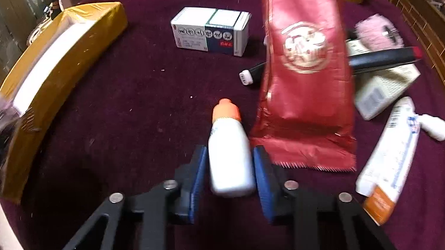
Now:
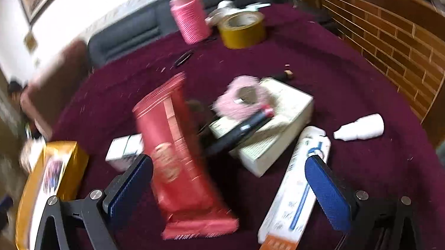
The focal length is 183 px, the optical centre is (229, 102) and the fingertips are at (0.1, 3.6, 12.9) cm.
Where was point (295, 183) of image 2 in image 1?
[399, 141]
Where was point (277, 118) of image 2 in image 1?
[407, 70]
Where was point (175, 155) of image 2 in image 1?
[326, 43]
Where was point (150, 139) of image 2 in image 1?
[287, 13]
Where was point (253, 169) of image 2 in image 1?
[363, 107]
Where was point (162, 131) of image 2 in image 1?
[308, 12]
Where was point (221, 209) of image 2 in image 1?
[345, 136]
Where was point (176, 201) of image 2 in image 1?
[299, 104]
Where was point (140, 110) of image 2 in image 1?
out of view
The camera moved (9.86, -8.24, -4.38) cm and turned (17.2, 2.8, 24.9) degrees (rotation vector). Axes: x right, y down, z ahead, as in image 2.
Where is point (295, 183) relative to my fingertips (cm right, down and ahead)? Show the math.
In image 1: (399, 141)
Lens distortion: too large to triangulate
Depth ≈ 16.2 cm
Right of the camera ≈ 6.6 cm
Down from the camera ≈ 8.1 cm
Offset = (right, down, depth) − fingertips = (6.6, 8.1, 16.2) − (0.1, 3.6, 12.9) = (6.5, 4.5, 3.3) cm
Would closing now pinch that exact spot? no
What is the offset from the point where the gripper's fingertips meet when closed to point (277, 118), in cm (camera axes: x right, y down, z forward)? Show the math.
In image 1: (407, 70)
Lens distortion: too large to triangulate
Depth ≈ 19.1 cm
Right of the camera ≈ 5.2 cm
Down from the camera ≈ 1.7 cm
Offset = (right, down, depth) − fingertips = (5.2, 1.7, 19.1) − (0.1, 3.6, 12.9) = (5.1, -1.9, 6.2) cm
Would closing now pinch that exact spot? no
